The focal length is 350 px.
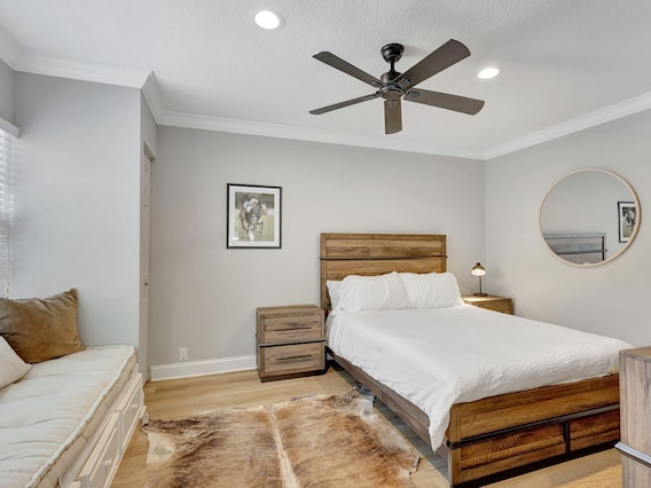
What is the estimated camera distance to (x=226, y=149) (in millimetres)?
3669

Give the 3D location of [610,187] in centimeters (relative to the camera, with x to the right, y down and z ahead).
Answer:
(270, -54, 318)

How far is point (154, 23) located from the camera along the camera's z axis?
2071 mm

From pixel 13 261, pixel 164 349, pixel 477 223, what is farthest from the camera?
pixel 477 223

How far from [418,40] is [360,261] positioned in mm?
2359

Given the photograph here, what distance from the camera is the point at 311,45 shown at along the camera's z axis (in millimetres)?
2249

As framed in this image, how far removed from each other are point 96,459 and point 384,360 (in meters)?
1.69

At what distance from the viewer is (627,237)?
3036mm

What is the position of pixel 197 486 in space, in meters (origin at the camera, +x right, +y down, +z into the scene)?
(-0.69, 1.31, 1.90)

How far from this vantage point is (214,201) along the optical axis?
143 inches

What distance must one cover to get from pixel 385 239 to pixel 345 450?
242 centimetres

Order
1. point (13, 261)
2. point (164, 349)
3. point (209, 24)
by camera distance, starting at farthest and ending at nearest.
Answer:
point (164, 349) → point (13, 261) → point (209, 24)

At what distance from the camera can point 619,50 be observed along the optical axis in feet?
7.25

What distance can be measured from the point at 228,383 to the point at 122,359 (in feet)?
4.01

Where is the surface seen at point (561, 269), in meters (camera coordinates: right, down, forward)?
(2.55, 0.28, 3.65)

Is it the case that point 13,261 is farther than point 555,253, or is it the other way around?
point 555,253

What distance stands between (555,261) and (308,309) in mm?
2743

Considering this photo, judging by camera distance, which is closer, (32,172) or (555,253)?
(32,172)

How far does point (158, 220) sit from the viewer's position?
346 centimetres

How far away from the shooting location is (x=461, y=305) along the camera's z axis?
385 centimetres

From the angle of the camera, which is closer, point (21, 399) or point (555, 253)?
point (21, 399)

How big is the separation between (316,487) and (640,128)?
383cm

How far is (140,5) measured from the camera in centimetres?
192
